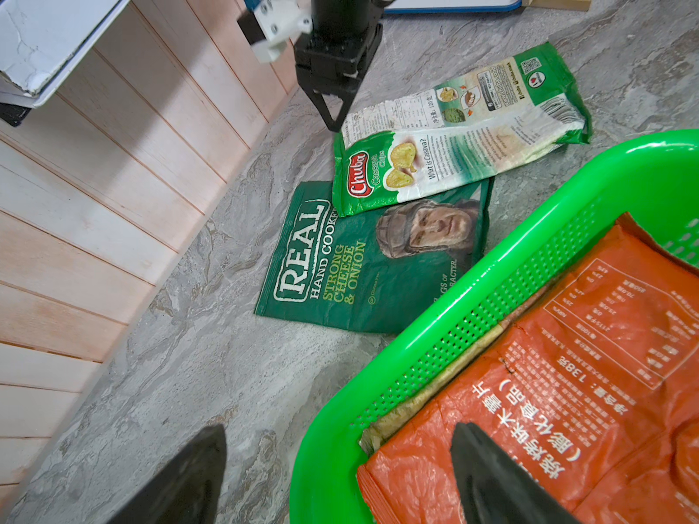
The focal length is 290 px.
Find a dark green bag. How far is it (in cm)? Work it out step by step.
Location: (359, 271)
Edge pixels: (373, 210), (375, 332)
Span in the image = √((375 − 373)² + (332 − 210)²) = 122 px
Physical span ≈ 13.9 cm
Depth = focal length × physical span ÷ span in the image = 290 × 13.9 ÷ 122 = 33.0 cm
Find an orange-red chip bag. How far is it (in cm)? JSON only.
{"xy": [615, 391], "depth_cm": 19.4}
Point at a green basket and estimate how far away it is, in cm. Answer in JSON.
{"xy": [685, 179], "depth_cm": 20.0}
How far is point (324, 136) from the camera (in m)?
0.457
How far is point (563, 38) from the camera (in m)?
0.378
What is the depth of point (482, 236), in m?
0.296
